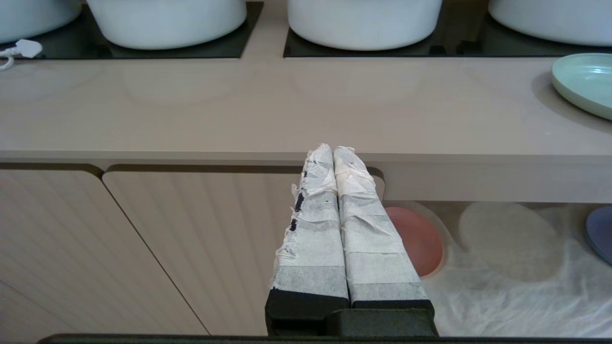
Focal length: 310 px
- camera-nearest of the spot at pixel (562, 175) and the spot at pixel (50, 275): The spot at pixel (562, 175)
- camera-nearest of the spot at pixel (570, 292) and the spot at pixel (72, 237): The spot at pixel (72, 237)
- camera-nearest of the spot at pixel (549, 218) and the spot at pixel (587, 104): The spot at pixel (587, 104)
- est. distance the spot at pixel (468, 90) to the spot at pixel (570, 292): 56.5 centimetres
